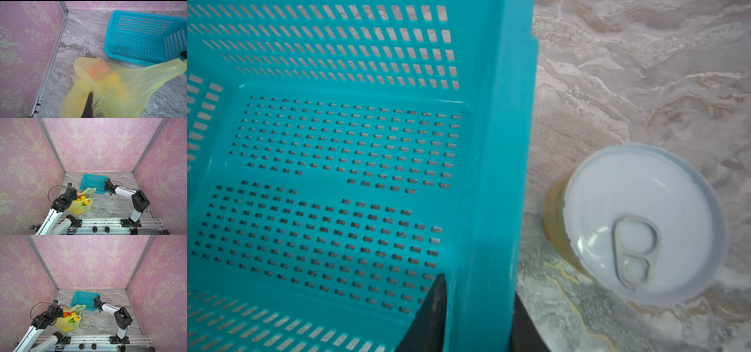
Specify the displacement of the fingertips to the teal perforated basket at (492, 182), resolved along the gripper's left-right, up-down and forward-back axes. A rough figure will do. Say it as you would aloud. eight millimetres to the right / fifty-four millimetres up / four millimetres back
